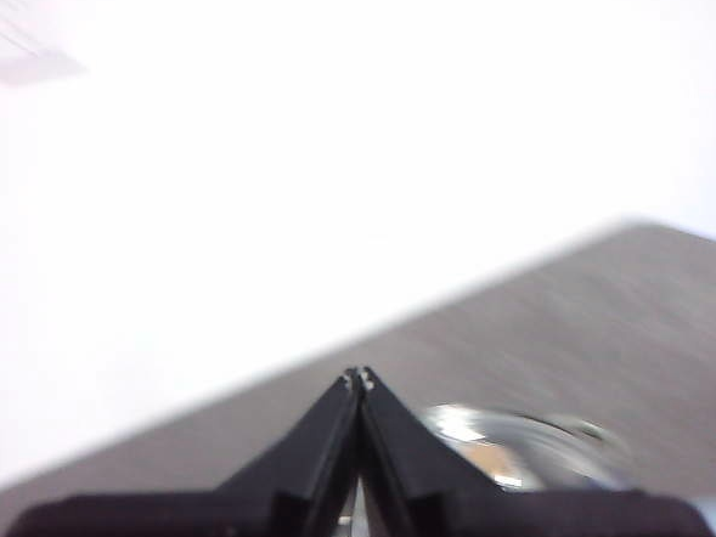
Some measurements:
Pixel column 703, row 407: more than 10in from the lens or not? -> yes
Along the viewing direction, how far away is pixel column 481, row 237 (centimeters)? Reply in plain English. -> Pixel column 481, row 237 is at a depth of 98.6cm.
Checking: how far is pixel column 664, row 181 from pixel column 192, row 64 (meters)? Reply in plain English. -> The Euclidean distance from pixel column 664, row 181 to pixel column 192, row 64 measures 0.959m.
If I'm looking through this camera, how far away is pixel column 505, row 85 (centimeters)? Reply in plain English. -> Pixel column 505, row 85 is at a depth of 88.3cm.
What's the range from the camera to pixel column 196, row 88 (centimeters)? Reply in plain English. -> The z-distance from the camera to pixel column 196, row 88 is 68.9cm.
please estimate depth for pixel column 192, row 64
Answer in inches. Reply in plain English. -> The camera is separated from pixel column 192, row 64 by 26.7in.
